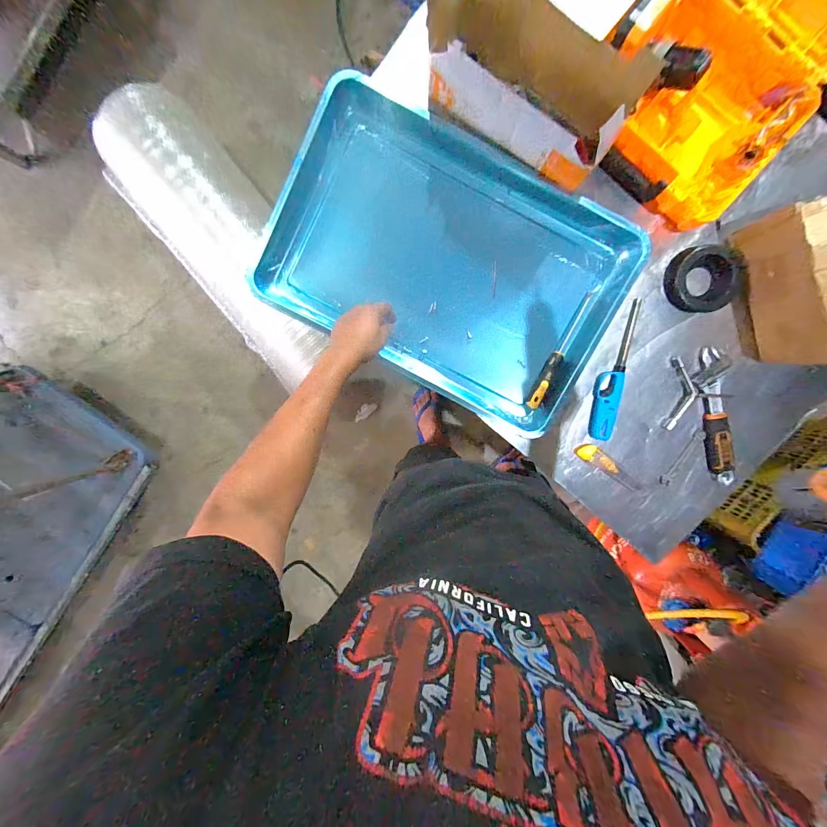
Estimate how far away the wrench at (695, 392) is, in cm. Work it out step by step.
Opposite edges: (727, 357), (660, 424)
Real size parallel to the image plane: about 17.4 cm
Size in the image = sqrt((727 - 660)^2 + (424 - 357)^2) = 95 px
Focal length: about 350 px
Depth = focal length * real size / size in the image = 350 * 17.4 / 95 = 64.1 cm
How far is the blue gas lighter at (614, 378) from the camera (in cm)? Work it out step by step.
Opposite edges: (635, 298), (602, 441)
Real size parallel to the image plane: about 26.6 cm
Size in the image = sqrt((635 - 602)^2 + (441 - 298)^2) = 147 px
Depth = focal length * real size / size in the image = 350 * 26.6 / 147 = 63.3 cm
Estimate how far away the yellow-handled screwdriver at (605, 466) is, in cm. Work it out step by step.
Opposite edges: (575, 447), (641, 487)
Real size parallel to the image plane: about 14.9 cm
Size in the image = sqrt((641 - 575)^2 + (487 - 447)^2) = 77 px
Depth = focal length * real size / size in the image = 350 * 14.9 / 77 = 67.7 cm
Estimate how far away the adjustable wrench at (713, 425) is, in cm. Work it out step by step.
Opposite edges: (712, 346), (719, 483)
Real size parallel to the image plane: about 24.9 cm
Size in the image = sqrt((719 - 712)^2 + (483 - 346)^2) = 137 px
Depth = focal length * real size / size in the image = 350 * 24.9 / 137 = 63.6 cm
